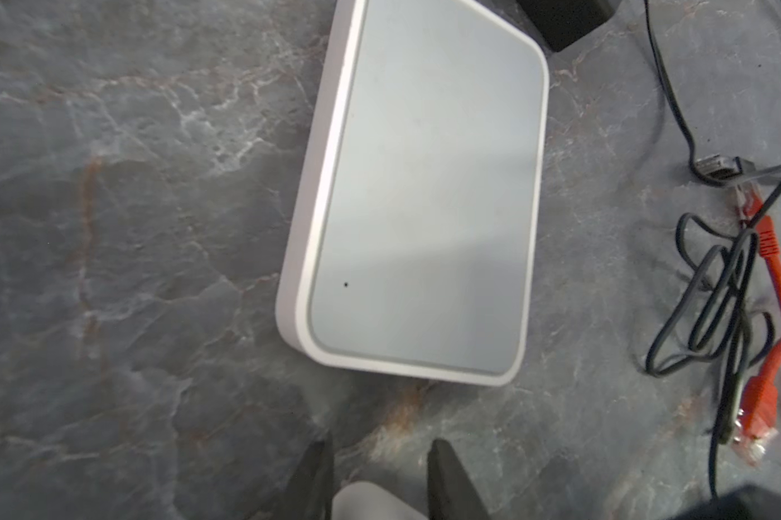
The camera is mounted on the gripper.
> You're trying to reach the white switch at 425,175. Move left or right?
Right
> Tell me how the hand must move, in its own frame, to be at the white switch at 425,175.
Right by 0.6 in; up by 2.3 in; forward by 1.4 in
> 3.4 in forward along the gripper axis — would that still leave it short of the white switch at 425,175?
No
